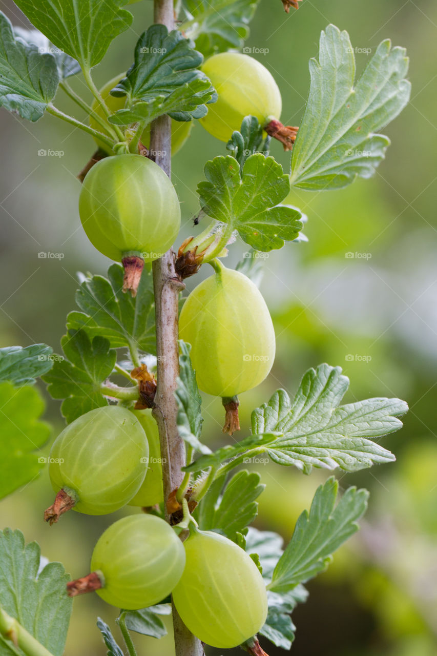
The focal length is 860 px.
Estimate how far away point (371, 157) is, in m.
0.141
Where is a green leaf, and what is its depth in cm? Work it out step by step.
Position in the image: (347, 113)
Opposite edges: (317, 189), (383, 41)
Size in the image = √((383 − 317)² + (189 − 41)²) = 162 px
Real size ≈ 2.6 cm
Distance from the camera = focal length × real size ÷ size in the image = 860 × 2.6 ÷ 162 = 13.8 cm
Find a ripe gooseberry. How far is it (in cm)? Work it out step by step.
Position in the image: (228, 334)
Opposite edges: (221, 264), (237, 428)
Size in the image = √((237 − 221)² + (428 − 264)²) = 165 px
Real size ≈ 2.5 cm
Distance from the camera = focal length × real size ÷ size in the image = 860 × 2.5 ÷ 165 = 13.0 cm
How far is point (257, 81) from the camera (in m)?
0.140
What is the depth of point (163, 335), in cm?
13.1
